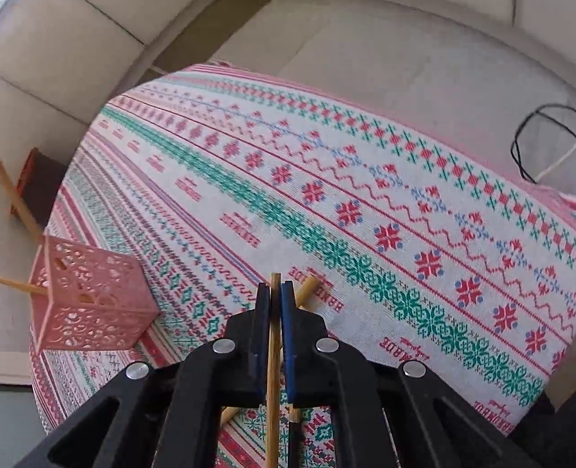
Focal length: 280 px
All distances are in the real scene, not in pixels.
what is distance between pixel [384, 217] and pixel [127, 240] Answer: 0.261 meters.
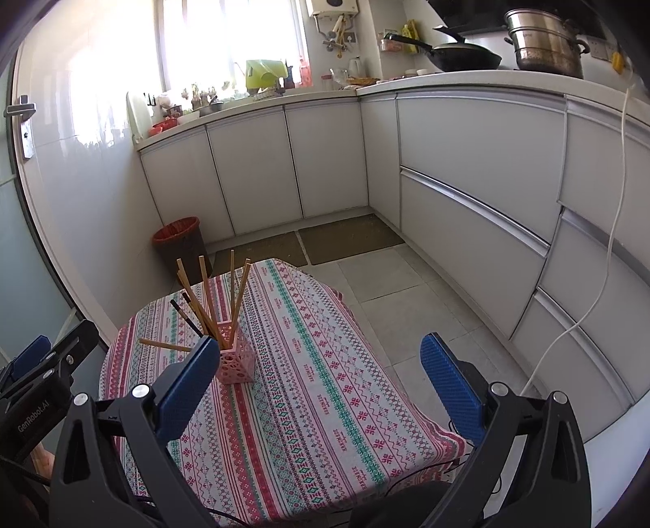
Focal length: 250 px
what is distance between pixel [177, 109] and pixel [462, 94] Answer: 1.747 meters.
